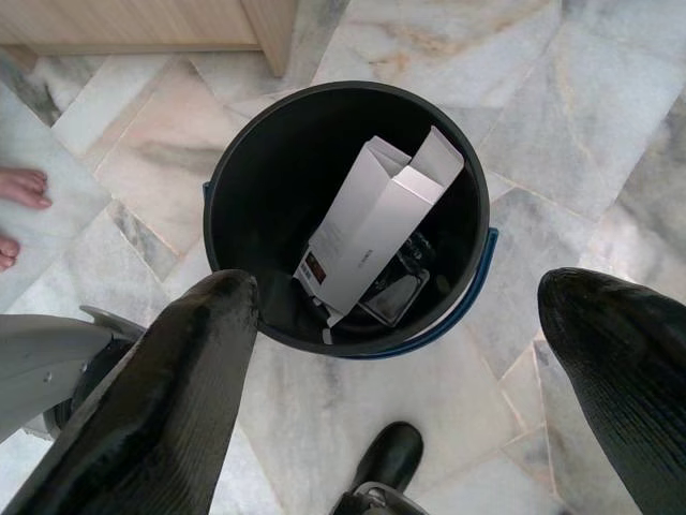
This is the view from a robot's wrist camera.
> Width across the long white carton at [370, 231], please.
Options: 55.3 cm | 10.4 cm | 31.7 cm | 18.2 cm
10.4 cm
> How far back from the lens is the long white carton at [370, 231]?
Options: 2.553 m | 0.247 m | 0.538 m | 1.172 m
0.538 m
